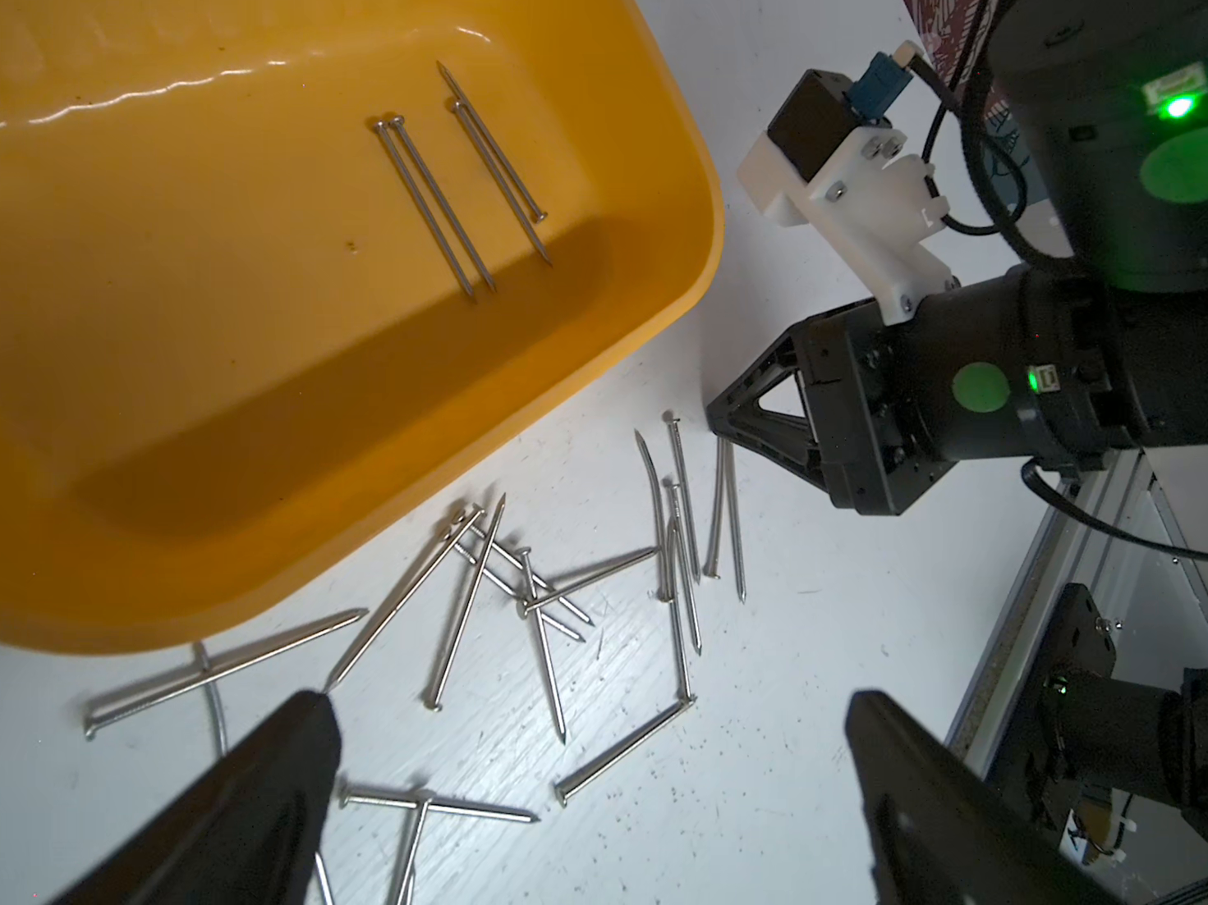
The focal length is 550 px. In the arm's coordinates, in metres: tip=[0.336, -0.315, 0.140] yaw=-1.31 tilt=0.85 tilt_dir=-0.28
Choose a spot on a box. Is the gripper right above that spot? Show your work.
Box: at (199, 262)
Where the gripper would land: (424, 623)
Offset right in the image ~ -0.082 m
Offset up in the image ~ 0.111 m
Image right, in the arm's axes = (cos(yaw), sin(yaw)) = (cos(-1.31), sin(-1.31)) = (0.258, -0.966)
Image up, in the arm's axes = (-sin(yaw), cos(yaw)) = (0.966, 0.258)
Move = offset right * image right + offset up * image up = -0.082 * (0.258, -0.966) + 0.111 * (0.966, 0.258) = (0.086, 0.108) m
New position = tip + move = (0.336, -0.315) + (0.086, 0.108) = (0.422, -0.207) m
Length of the move = sqrt(0.086**2 + 0.108**2) = 0.138 m
Lined up (within 0.02 m)? 0.138 >= 0.02, so no
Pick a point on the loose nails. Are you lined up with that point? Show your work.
Loose nails: at (466, 604)
Where the gripper would land: (424, 623)
Offset right in the image ~ 0.013 m
Offset up in the image ~ 0.007 m
Image right, in the arm's axes = (cos(yaw), sin(yaw)) = (cos(-1.31), sin(-1.31)) = (0.258, -0.966)
Image up, in the arm's axes = (-sin(yaw), cos(yaw)) = (0.966, 0.258)
Move = offset right * image right + offset up * image up = 0.013 * (0.258, -0.966) + 0.007 * (0.966, 0.258) = (0.010, -0.011) m
New position = tip + move = (0.336, -0.315) + (0.010, -0.011) = (0.346, -0.326) m
Length of the move = sqrt(0.010**2 + (-0.011)**2) = 0.015 m
Lined up (within 0.02 m)? 0.015 < 0.02, so yes
